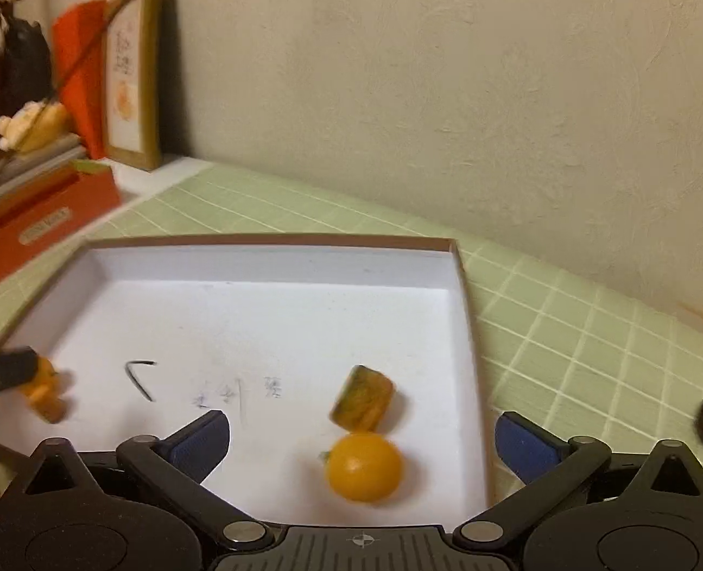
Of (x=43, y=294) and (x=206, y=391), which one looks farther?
(x=43, y=294)

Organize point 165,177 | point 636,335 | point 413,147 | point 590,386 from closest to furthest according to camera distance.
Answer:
point 590,386 < point 636,335 < point 413,147 < point 165,177

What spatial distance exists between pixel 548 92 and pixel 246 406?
0.332 meters

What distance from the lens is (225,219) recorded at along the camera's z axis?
0.417 m

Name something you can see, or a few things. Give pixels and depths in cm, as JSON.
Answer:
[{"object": "round orange", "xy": [364, 466], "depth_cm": 16.5}, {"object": "white tray", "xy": [458, 300], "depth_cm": 25.3}]

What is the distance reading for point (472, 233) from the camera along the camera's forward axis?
0.402m

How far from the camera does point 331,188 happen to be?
49.5 cm

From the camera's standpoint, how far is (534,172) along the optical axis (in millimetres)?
330

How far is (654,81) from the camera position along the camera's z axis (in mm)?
220

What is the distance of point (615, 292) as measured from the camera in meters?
0.302

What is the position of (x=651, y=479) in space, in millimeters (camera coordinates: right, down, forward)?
(61, 38, 59)

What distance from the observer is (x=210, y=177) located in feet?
1.704

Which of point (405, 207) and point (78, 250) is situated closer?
point (78, 250)

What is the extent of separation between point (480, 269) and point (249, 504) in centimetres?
25.5

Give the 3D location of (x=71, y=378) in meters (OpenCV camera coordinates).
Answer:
(-0.206, 0.064, 0.242)

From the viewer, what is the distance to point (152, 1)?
0.464 metres

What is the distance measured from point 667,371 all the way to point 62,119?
3.717 feet

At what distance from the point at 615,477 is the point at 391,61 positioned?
398 mm
